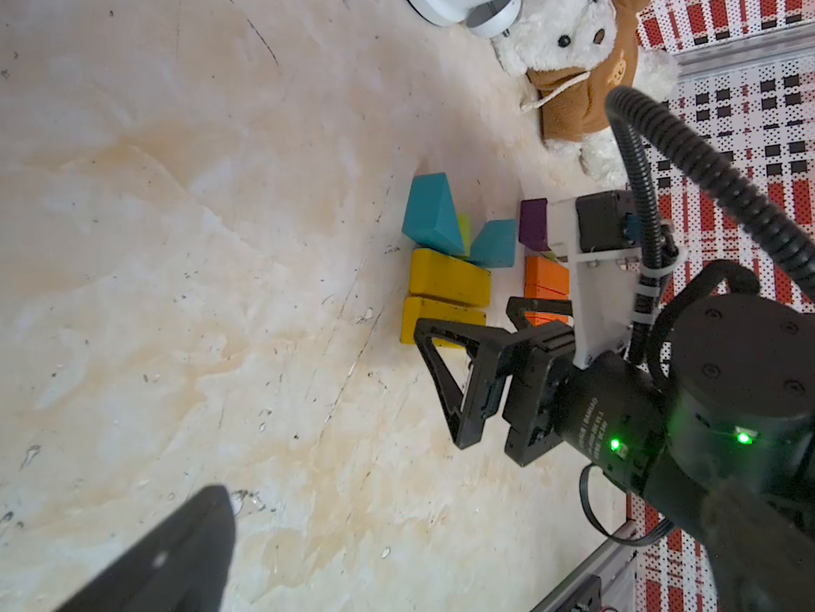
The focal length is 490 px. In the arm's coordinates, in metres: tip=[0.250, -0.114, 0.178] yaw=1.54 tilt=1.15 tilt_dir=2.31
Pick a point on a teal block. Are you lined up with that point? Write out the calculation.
Teal block: at (429, 214)
Going straight down, the gripper lands at: (85, 439)
Gap right in the picture ≈ 0.174 m
Gap up in the picture ≈ 0.115 m
Picture right, in the arm's axes = (cos(yaw), sin(yaw)) = (cos(1.54), sin(1.54)) = (0.031, 1.000)
Picture up, in the arm's axes = (-sin(yaw), cos(yaw)) = (-1.000, 0.031)
Move = gap right · picture right + gap up · picture up = 0.174 · (0.031, 1.000) + 0.115 · (-1.000, 0.031) = (-0.110, 0.178) m
New position = tip + move = (0.250, -0.114) + (-0.110, 0.178) = (0.140, 0.064) m
Length of the move = √((-0.110)² + 0.178²) = 0.209 m
Lined up (within 0.02 m)? 0.209 ≥ 0.02, so no
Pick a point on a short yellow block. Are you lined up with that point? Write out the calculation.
Short yellow block: at (444, 278)
Going straight down, the gripper lands at: (85, 439)
Gap right in the picture ≈ 0.204 m
Gap up in the picture ≈ 0.078 m
Picture right, in the arm's axes = (cos(yaw), sin(yaw)) = (cos(1.54), sin(1.54)) = (0.031, 1.000)
Picture up, in the arm's axes = (-sin(yaw), cos(yaw)) = (-1.000, 0.031)
Move = gap right · picture right + gap up · picture up = 0.204 · (0.031, 1.000) + 0.078 · (-1.000, 0.031) = (-0.072, 0.206) m
New position = tip + move = (0.250, -0.114) + (-0.072, 0.206) = (0.178, 0.092) m
Length of the move = √((-0.072)² + 0.206²) = 0.218 m
Lined up (within 0.02 m)? 0.218 ≥ 0.02, so no
